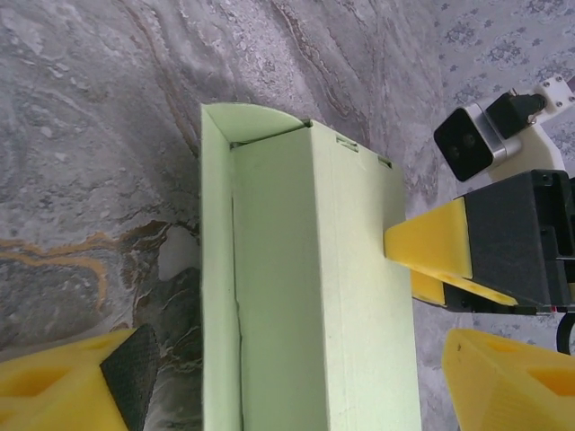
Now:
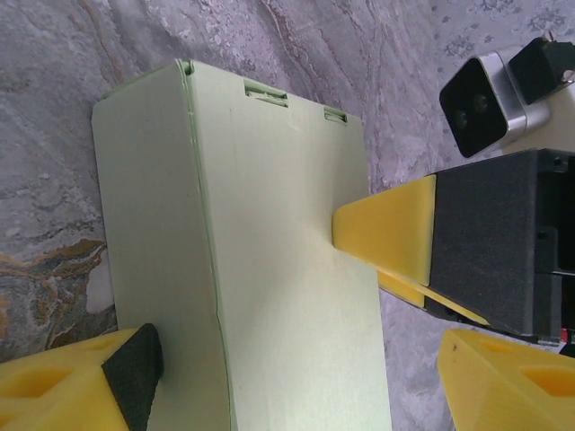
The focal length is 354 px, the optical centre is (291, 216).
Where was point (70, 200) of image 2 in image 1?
[141, 188]
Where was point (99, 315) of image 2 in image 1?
[168, 283]
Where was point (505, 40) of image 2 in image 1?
[504, 25]
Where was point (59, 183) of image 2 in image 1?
[133, 175]
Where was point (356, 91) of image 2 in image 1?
[363, 83]
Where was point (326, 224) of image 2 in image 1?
moved
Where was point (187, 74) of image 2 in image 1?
moved
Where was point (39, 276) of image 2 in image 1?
[125, 249]
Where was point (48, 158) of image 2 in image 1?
[123, 154]
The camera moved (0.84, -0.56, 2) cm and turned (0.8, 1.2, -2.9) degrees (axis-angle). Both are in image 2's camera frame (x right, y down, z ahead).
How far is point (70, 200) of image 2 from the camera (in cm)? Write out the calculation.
Match in image 1: (141, 188)
Lens distortion: small
Corrected for the turn = (141, 188) rotated by (-0.8, -1.2, 2.9) degrees = (134, 185)
Parallax in x = 134 − 70 = 64 px
Pixels from centre = 134 − 291 = -157 px
Depth = (focal length × move right − pixels from centre × move ahead) / parallax = (354 × 0.84 − (-157) × 2) / 64 = (297.36 − (-314)) / 64 = 611.36 / 64 = 9.6 cm
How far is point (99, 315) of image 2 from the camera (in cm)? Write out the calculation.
Match in image 1: (168, 283)
Lens distortion: small
Corrected for the turn = (168, 283) rotated by (-0.8, -1.2, 2.9) degrees = (156, 282)
Parallax in x = 156 − 99 = 57 px
Pixels from centre = 156 − 291 = -135 px
Depth = (focal length × move right − pixels from centre × move ahead) / parallax = (354 × 0.84 − (-135) × 2) / 57 = (297.36 − (-270)) / 57 = 567.36 / 57 = 10.0 cm
